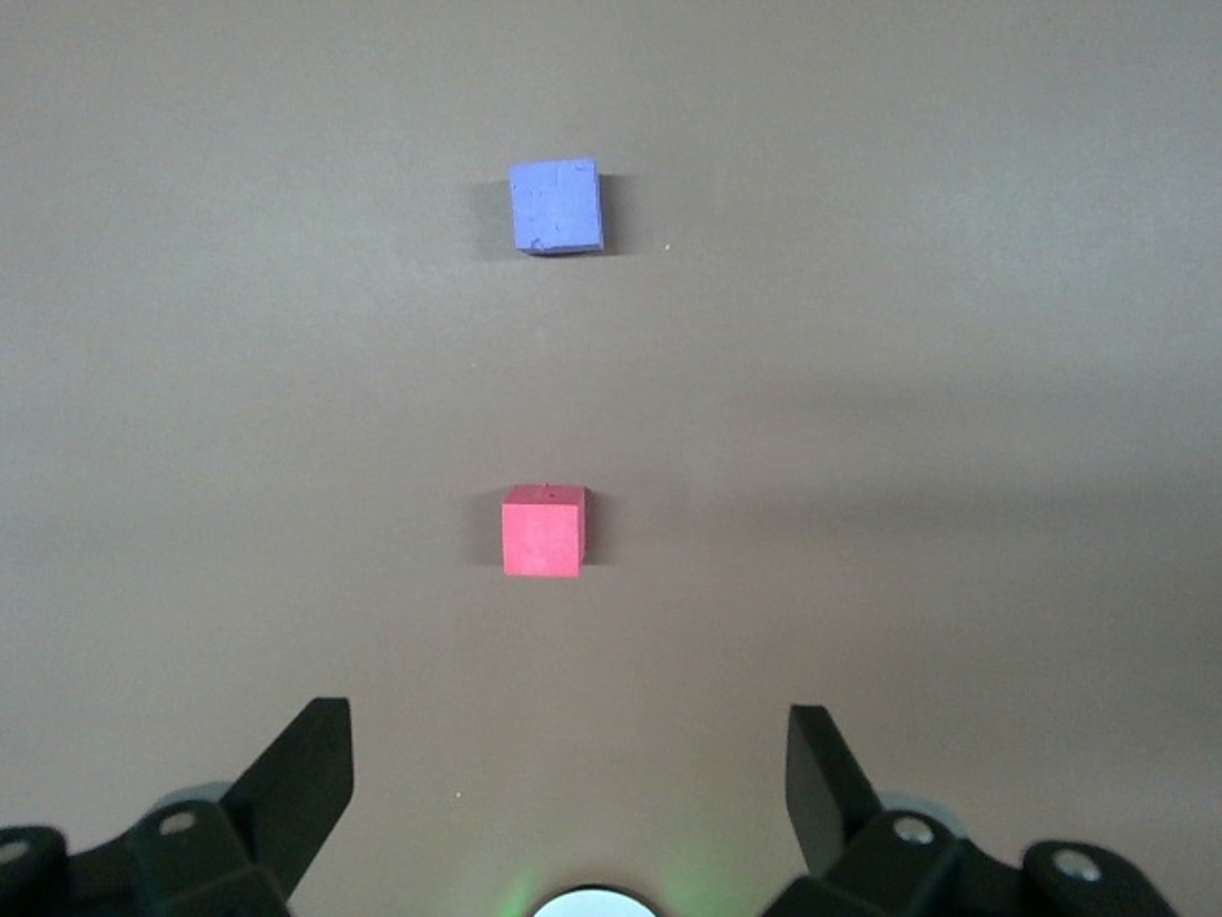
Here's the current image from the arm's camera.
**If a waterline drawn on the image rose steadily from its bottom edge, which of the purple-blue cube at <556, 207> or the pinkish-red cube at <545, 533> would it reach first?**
The pinkish-red cube.

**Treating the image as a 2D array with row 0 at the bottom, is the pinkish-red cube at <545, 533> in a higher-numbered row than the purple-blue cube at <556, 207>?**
No.

